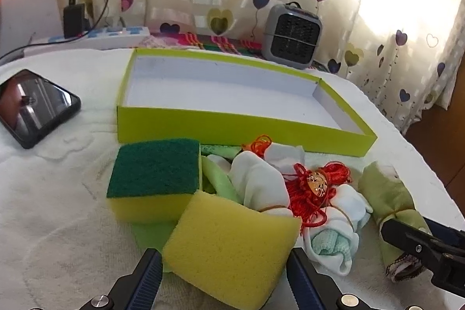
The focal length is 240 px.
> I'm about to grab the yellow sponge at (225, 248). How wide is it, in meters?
0.055 m.
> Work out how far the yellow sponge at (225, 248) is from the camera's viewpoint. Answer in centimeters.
11.0 cm.
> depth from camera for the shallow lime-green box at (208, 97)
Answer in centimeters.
25.6 cm.
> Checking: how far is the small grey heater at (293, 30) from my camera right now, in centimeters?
38.9 cm.
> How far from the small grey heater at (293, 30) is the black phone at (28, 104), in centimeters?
46.0 cm.
